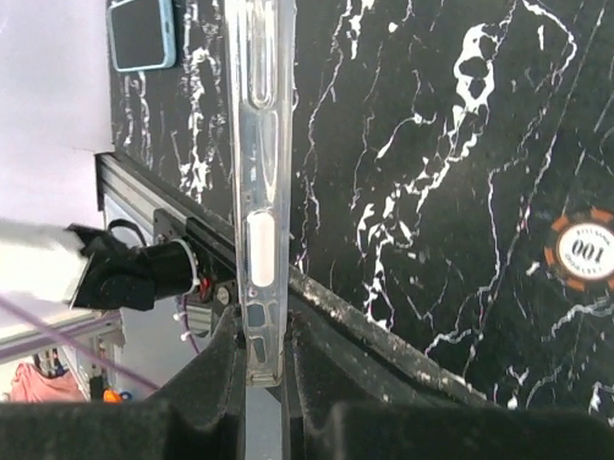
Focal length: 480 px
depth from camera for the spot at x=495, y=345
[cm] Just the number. 28.4
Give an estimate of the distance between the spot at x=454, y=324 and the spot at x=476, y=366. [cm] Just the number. 2.8
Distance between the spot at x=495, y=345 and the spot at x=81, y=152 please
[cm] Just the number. 65.9
